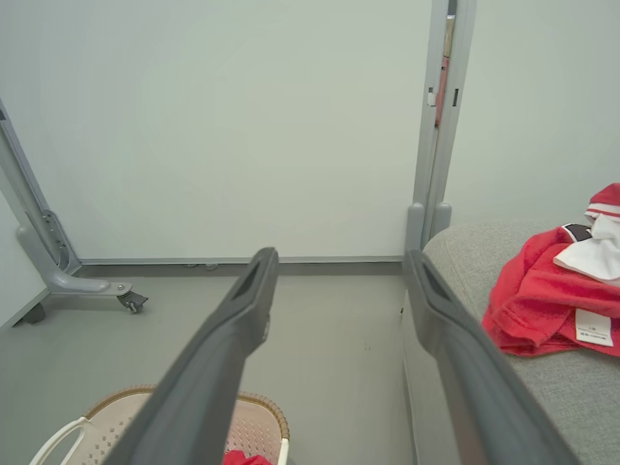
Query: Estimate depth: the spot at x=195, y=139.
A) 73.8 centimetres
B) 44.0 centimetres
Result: A)
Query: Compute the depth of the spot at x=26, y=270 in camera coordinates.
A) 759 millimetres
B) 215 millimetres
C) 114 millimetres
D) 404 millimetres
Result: A)
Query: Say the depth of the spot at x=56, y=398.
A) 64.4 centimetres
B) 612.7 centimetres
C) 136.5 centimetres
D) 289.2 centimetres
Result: A)
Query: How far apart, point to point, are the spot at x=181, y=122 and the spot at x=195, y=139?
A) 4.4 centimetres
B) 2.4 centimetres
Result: A)
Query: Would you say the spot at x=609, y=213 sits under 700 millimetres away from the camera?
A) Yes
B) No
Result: A)
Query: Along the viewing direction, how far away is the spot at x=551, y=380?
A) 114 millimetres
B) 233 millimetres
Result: B)
